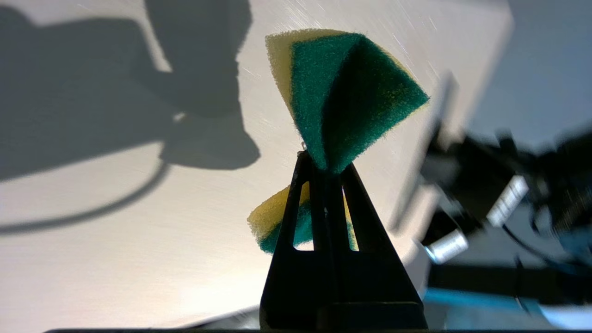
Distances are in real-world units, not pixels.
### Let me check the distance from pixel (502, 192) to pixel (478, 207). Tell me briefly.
2.5 cm or so.

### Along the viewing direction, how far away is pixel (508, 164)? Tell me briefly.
Estimated at 26.8 cm.

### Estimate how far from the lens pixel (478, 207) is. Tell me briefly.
Approximately 28.0 cm.

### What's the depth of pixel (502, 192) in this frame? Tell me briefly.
26.5 cm from the camera.

